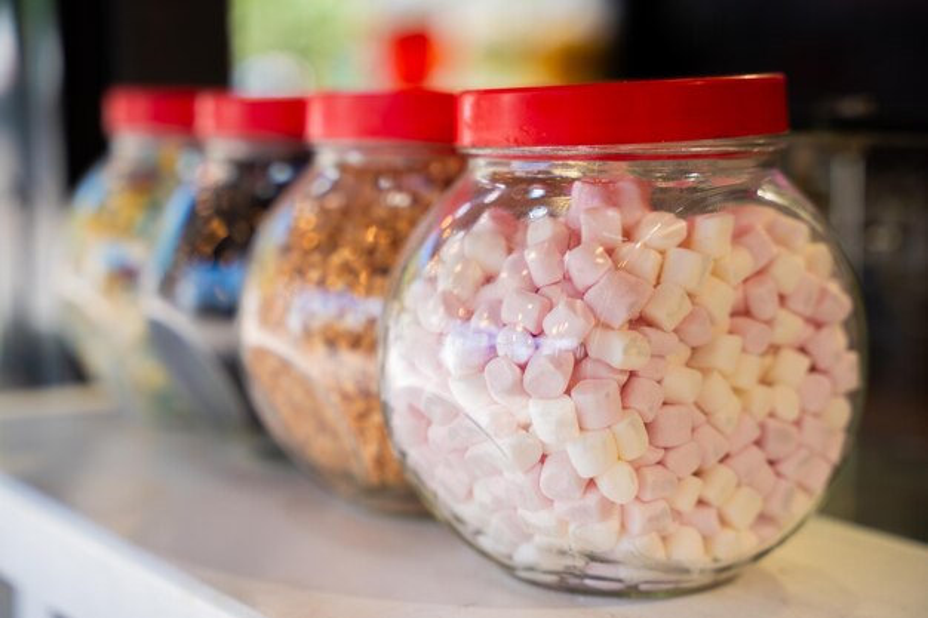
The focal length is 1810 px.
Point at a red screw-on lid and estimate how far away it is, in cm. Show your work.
Pixel: (624, 113)
Edges: (458, 122), (784, 104)
Apparent span = sqrt((784 - 458)**2 + (122 - 104)**2) = 326 px
True span ~ 9.7 cm
Depth = focal length * true span / apparent span = 1810 * 9.7 / 326 = 53.9 cm
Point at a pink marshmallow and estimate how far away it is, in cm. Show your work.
Pixel: (618, 298)
Edges: (587, 304), (653, 288)
Apparent span = sqrt((653 - 587)**2 + (304 - 288)**2) = 68 px
True span ~ 1.9 cm
Depth = focal length * true span / apparent span = 1810 * 1.9 / 68 = 50.6 cm
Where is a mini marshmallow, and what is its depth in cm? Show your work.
Pixel: (618, 347)
Edges: (587, 340), (650, 356)
Apparent span = sqrt((650 - 587)**2 + (356 - 340)**2) = 65 px
True span ~ 1.9 cm
Depth = focal length * true span / apparent span = 1810 * 1.9 / 65 = 52.9 cm
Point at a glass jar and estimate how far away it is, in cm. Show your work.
Pixel: (621, 338)
Edges: (608, 592), (639, 85)
Apparent span = sqrt((639 - 608)**2 + (592 - 85)**2) = 508 px
True span ~ 15.2 cm
Depth = focal length * true span / apparent span = 1810 * 15.2 / 508 = 54.2 cm
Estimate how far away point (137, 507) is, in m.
0.681
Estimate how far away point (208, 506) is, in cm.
68.5
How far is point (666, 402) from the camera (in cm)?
52.9
